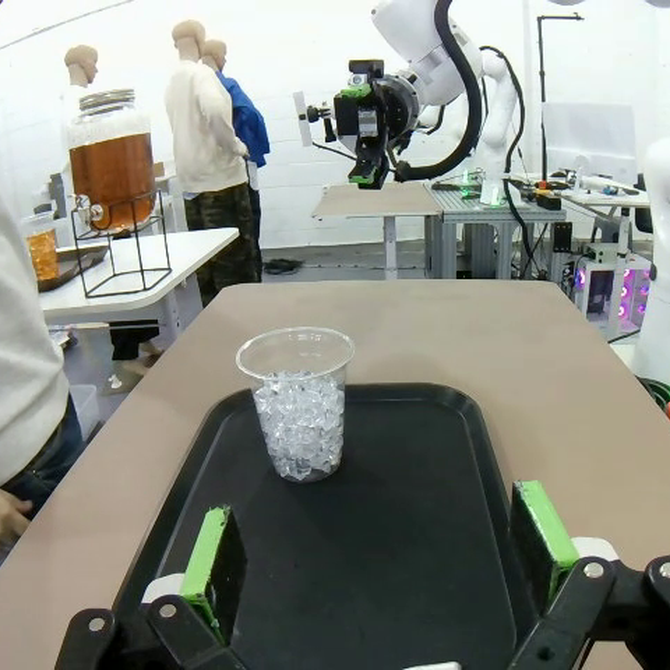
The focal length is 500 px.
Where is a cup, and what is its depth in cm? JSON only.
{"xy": [299, 419], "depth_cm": 37.7}
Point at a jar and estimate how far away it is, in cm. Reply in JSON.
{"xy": [112, 161], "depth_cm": 74.4}
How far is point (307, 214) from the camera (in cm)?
401.6
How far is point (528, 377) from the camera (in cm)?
56.0
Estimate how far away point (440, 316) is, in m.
0.726
